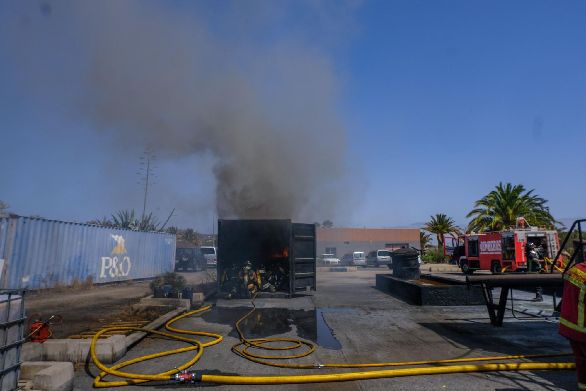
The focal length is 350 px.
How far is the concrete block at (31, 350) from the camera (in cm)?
437.9
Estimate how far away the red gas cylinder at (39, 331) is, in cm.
428.1
